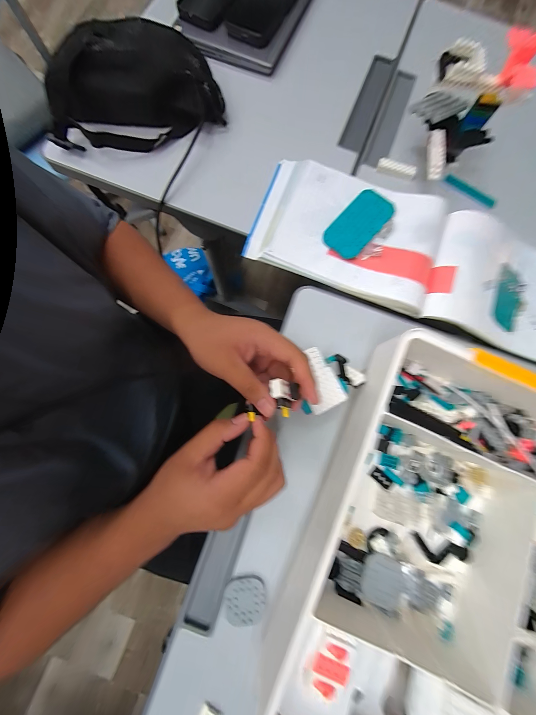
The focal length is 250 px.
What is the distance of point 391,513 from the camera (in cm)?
30.1

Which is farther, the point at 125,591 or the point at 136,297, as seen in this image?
the point at 125,591

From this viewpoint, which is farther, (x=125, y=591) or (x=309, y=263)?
(x=125, y=591)

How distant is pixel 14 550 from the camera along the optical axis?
0.714ft

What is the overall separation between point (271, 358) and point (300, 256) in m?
0.200

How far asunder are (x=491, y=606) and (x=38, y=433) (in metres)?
0.501

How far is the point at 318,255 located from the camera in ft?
1.237

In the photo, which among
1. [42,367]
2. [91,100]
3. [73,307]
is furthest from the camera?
[91,100]

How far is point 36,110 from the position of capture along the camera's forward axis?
679 millimetres

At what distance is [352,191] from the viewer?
0.394 meters

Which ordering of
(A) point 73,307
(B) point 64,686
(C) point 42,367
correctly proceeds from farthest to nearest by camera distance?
(B) point 64,686 > (A) point 73,307 > (C) point 42,367

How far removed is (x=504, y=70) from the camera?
0.316m

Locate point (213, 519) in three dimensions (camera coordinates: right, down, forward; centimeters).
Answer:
(-4.4, 12.9, 19.6)

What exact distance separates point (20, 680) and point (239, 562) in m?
1.125

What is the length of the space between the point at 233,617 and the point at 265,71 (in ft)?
2.730

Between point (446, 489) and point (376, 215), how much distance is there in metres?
0.400

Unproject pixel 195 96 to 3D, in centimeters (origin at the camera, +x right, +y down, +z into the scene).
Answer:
(-10.9, -39.1, 37.0)

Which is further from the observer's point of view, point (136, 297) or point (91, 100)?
point (91, 100)

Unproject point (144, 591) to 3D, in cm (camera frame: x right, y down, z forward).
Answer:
(-42.7, 81.0, 85.4)

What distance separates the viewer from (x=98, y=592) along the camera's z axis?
24.2 cm

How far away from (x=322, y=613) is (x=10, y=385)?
0.337 meters

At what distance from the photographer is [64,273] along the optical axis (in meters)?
0.229

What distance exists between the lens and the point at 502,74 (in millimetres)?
322
